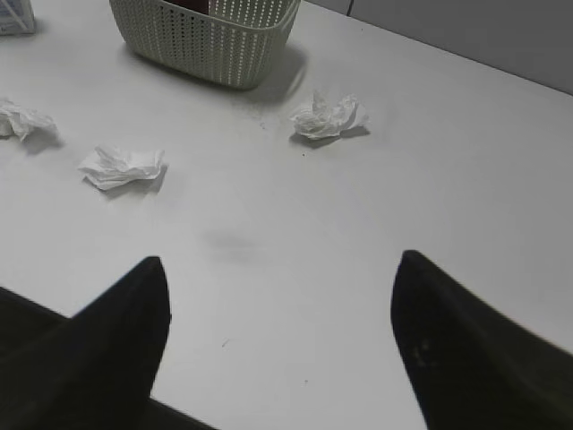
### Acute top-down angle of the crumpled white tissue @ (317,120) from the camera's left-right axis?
30°

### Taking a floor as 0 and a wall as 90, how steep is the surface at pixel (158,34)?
82°

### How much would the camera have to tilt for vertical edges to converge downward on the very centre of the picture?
36°

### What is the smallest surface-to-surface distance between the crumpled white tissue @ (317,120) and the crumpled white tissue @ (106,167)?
0.14 m

